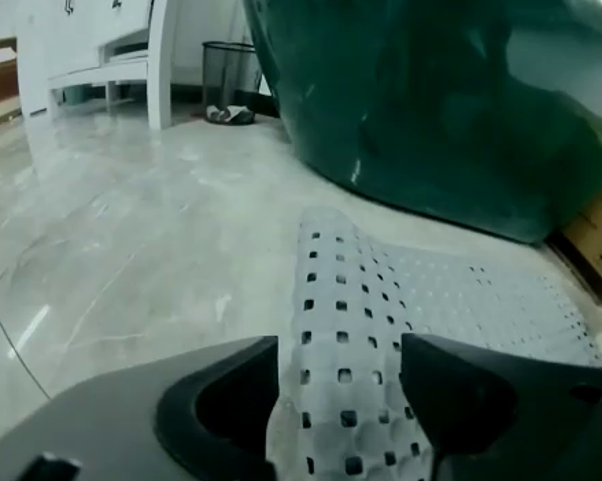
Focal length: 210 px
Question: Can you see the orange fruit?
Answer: no

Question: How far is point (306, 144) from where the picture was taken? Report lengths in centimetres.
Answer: approximately 38.4cm

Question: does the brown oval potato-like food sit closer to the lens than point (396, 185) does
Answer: I don't see the brown oval potato-like food anywhere in the frame.

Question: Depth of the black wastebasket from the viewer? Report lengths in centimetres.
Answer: approximately 58.8cm

